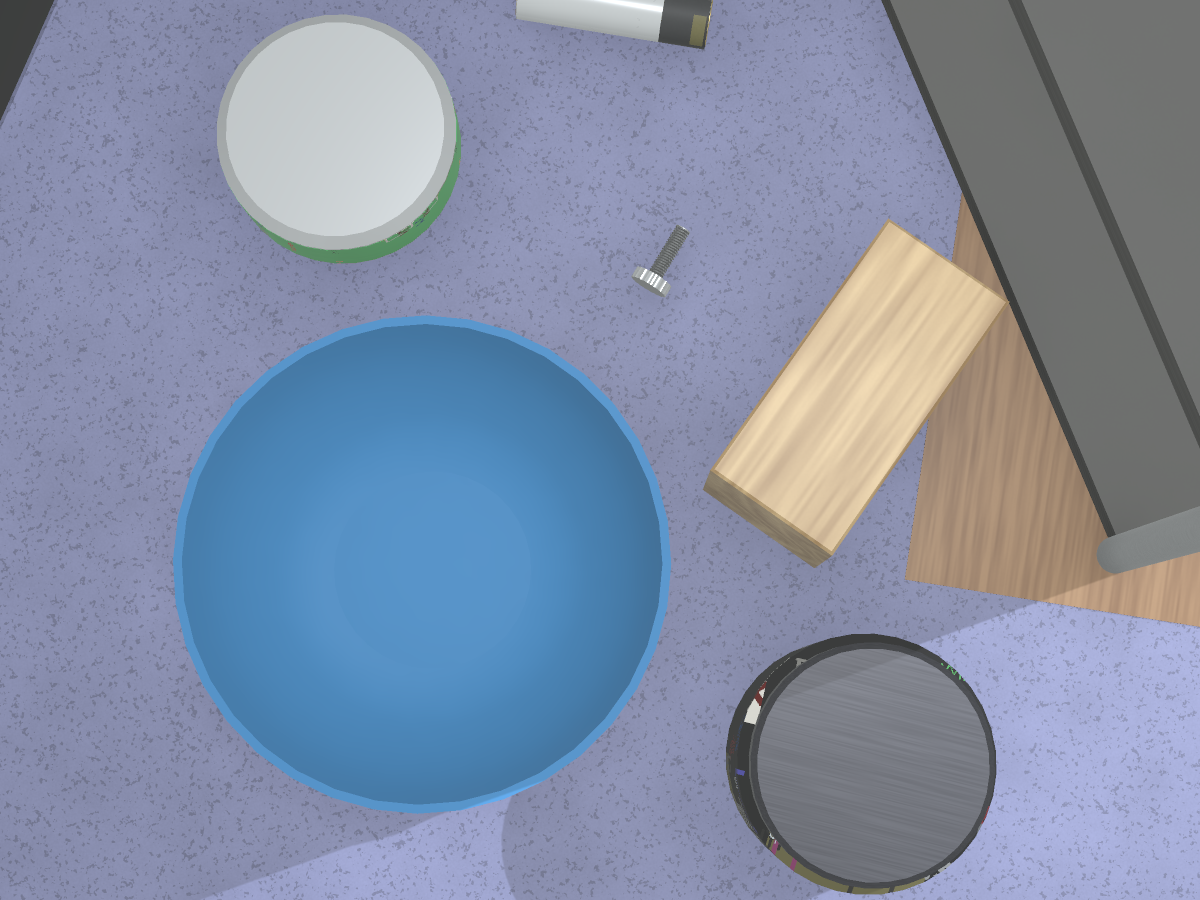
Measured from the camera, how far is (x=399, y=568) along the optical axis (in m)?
0.853

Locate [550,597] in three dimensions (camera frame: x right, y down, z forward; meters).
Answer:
(-0.018, 0.053, 0.850)

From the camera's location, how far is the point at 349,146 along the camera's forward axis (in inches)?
32.97

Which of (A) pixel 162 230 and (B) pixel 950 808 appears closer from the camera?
(B) pixel 950 808

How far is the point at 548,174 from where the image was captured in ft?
2.860

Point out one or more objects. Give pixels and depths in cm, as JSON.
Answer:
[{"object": "bowl", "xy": [422, 564], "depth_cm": 85.3}, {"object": "jar", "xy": [862, 763], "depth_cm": 74.1}]

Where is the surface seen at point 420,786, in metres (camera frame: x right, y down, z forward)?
(-0.061, 0.115, 0.811)

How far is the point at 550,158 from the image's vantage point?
0.872 m

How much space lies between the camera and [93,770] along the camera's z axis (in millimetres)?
850

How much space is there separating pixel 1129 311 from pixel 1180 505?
7.1 centimetres

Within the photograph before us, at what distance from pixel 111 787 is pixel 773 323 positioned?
0.290 metres

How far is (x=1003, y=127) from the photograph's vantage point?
857mm

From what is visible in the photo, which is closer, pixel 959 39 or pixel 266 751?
pixel 266 751

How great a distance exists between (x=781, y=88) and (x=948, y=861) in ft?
0.972

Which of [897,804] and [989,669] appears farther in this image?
[989,669]

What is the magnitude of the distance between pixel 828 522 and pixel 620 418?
81 millimetres

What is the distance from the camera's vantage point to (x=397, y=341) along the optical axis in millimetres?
824

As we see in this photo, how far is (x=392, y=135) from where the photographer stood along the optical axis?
0.838 meters
